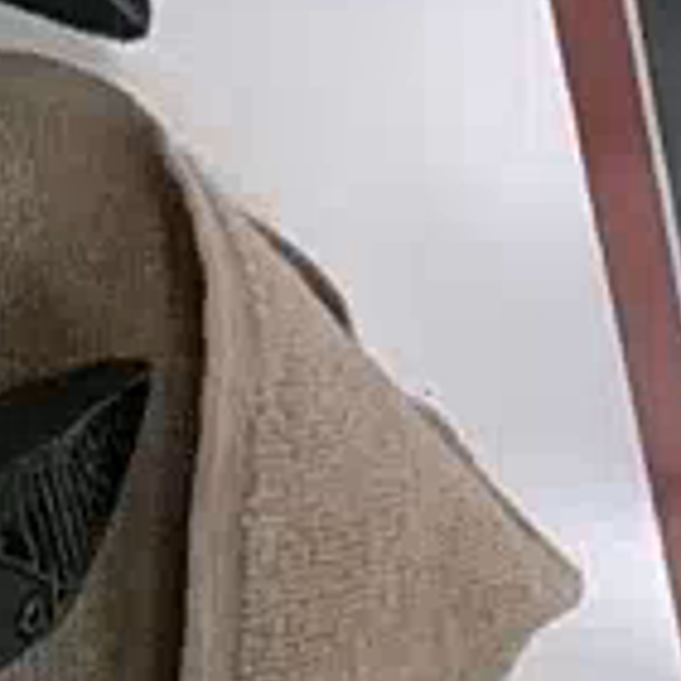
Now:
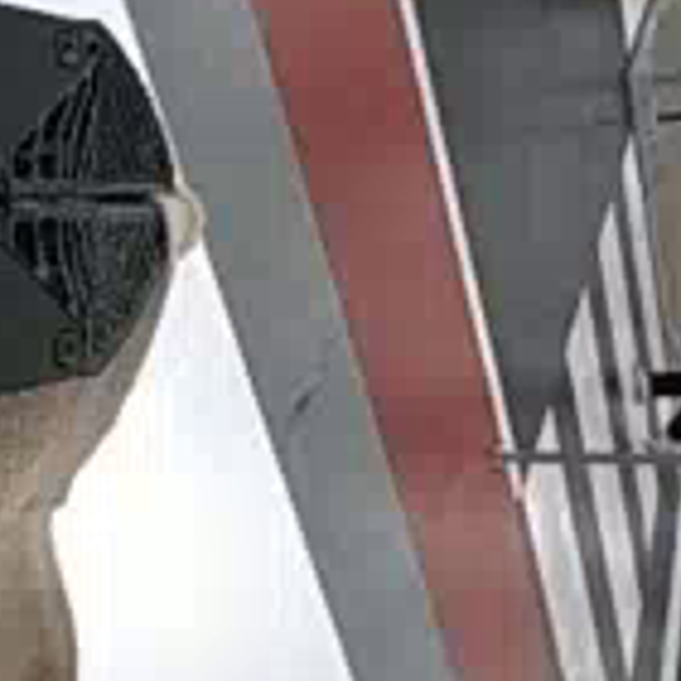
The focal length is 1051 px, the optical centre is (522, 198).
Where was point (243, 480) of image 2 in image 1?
[642, 614]
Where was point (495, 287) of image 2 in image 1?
out of view
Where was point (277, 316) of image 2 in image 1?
hidden
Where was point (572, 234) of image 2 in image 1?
out of view
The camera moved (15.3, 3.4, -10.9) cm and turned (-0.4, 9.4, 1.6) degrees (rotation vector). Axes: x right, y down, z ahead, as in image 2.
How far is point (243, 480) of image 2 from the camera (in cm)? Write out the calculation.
In image 1: (642, 614)
Lens distortion: small
With the camera's turn undone = (642, 614) rotated by (0.4, -9.4, -1.6) degrees = (480, 602)
Parallax in x = 480 - 243 = 237 px
Pixels from centre = 480 - 522 = -42 px
Depth = (focal length · move right - pixels from centre · move ahead) / parallax = (1051 · 15.3 - (-42) · (-10.9)) / 237 = (16080.3 - 457.8) / 237 = 15622.5 / 237 = 65.9 cm
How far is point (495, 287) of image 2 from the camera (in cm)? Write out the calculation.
In image 1: out of view, so can't triangulate
Estimated depth ≈ 390.3 cm
